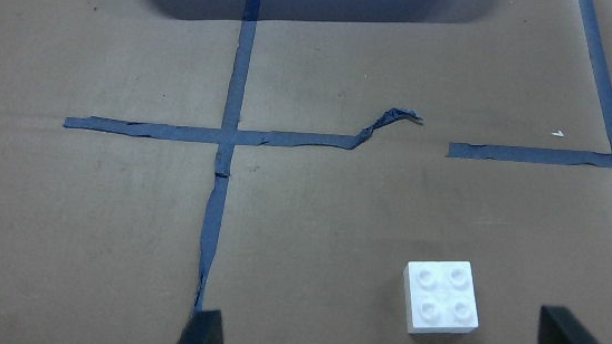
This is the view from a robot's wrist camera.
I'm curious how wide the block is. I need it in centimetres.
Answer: About 3 cm across.
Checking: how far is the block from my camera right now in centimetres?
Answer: Maybe 25 cm.
